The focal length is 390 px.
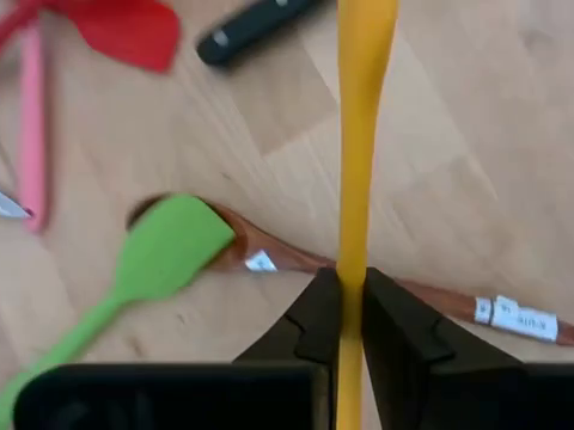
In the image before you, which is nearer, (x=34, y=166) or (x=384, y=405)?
(x=384, y=405)

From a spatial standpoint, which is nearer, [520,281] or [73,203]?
[520,281]

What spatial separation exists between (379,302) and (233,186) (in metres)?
0.145

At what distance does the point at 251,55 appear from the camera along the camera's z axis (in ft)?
0.700

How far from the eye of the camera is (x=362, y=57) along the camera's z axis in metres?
0.078

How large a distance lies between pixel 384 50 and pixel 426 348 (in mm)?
58

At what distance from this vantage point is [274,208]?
8.15 inches

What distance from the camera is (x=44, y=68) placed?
0.783 ft

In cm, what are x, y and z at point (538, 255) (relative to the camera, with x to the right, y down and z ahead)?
(12.1, 1.9, 17.8)

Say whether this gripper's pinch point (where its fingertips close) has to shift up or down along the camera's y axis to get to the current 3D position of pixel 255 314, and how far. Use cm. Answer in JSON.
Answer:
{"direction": "down", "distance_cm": 3.4}

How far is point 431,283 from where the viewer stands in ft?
0.615

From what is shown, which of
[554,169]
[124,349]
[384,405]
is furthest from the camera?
[124,349]

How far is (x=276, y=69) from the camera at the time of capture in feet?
0.689

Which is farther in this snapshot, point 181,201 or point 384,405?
point 181,201

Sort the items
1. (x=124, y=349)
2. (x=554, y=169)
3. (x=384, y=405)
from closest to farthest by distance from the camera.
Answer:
(x=384, y=405) → (x=554, y=169) → (x=124, y=349)

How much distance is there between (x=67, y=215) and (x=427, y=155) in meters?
0.206

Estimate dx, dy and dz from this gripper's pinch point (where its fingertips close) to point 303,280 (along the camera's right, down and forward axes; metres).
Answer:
(-0.008, 0.015, 0.094)

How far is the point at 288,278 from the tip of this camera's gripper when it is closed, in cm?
9.8

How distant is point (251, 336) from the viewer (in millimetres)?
207

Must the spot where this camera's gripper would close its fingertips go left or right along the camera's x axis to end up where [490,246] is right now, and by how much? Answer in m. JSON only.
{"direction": "right", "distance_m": 0.083}

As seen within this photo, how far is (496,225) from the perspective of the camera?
182 millimetres

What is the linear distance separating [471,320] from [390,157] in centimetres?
8.8

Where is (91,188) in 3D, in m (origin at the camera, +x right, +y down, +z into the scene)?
(-0.113, -0.016, 0.231)

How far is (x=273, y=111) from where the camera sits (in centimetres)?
20.9

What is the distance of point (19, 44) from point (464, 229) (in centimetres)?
28.1

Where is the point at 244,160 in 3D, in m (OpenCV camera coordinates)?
(-0.023, -0.029, 0.212)

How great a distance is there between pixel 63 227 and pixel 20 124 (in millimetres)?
70
